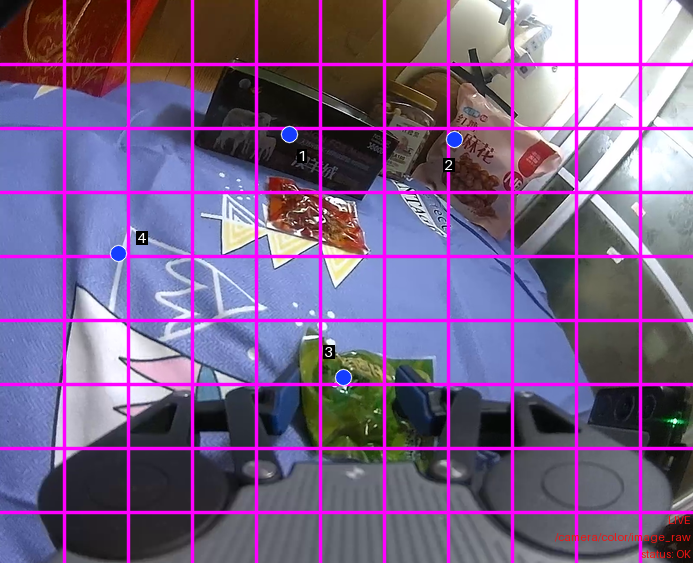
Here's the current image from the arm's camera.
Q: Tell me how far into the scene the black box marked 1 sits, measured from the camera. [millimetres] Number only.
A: 278
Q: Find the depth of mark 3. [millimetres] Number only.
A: 148
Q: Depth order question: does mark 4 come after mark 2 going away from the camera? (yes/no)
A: No
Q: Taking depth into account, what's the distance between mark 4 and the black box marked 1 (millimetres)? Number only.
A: 205
